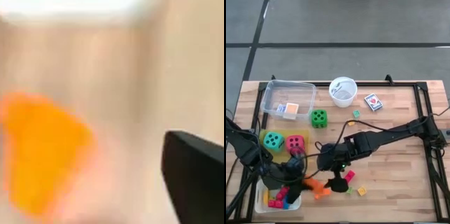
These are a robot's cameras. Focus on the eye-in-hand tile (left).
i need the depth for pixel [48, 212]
29.5 cm.
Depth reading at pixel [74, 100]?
31.2 cm.
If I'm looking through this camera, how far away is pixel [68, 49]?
32.1 cm.
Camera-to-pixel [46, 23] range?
32.0 cm.
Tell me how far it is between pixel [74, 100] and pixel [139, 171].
6.1 cm.
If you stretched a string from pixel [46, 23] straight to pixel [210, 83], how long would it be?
11.3 cm.
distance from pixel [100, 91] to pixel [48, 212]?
8.5 cm.
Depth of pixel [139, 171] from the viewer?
29.8 cm.
